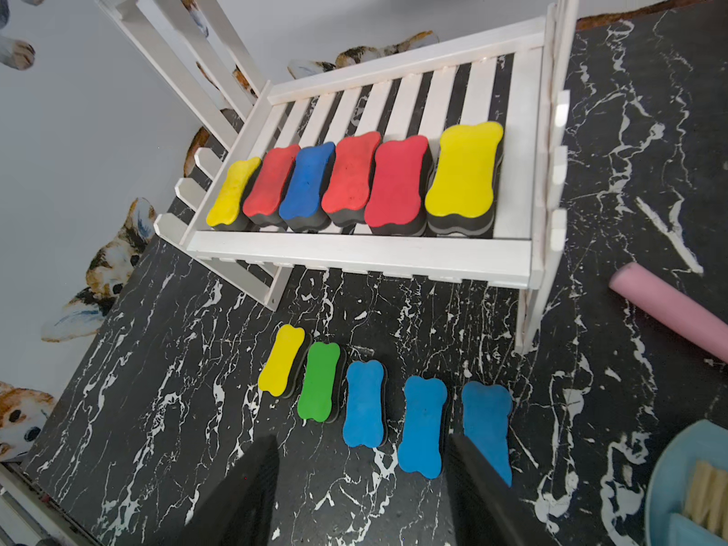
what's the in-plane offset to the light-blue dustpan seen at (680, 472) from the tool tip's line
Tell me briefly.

Move 20.3 centimeters to the right and 10.7 centimeters down.

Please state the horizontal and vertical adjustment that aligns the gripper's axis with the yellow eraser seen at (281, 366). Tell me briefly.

You'd move 9.5 centimeters to the left and 14.3 centimeters down.

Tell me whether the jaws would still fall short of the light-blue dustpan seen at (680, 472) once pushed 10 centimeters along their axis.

no

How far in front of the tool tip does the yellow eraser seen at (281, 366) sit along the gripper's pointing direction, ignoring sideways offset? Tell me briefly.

Around 19.6 centimeters forward.

